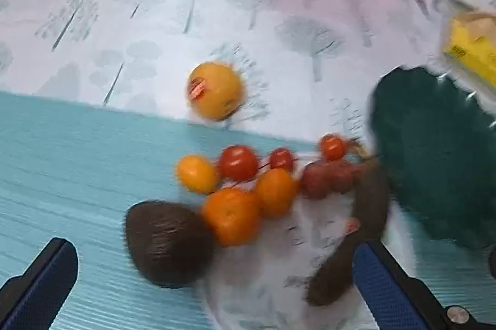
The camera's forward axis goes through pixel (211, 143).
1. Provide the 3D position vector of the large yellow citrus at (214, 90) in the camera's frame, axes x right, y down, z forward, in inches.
(0.1, -2.0, 11.3)
